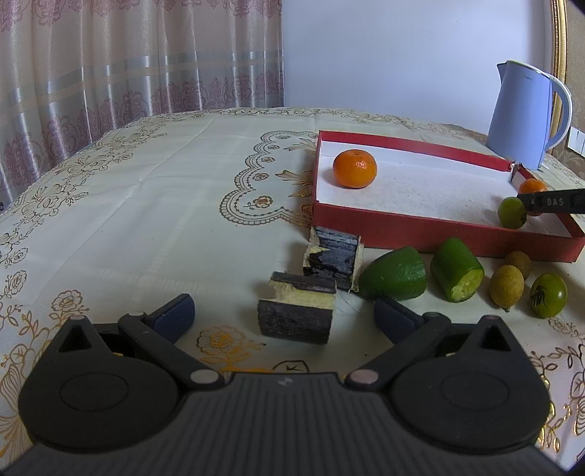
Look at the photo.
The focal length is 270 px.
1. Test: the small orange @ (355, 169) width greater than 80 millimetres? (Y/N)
N.
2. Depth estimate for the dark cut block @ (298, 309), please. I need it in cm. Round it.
Approx. 12 centimetres.
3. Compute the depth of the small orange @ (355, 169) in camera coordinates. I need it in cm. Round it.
Approx. 25 centimetres.
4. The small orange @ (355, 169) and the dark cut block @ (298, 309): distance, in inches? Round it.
Approx. 7 inches.
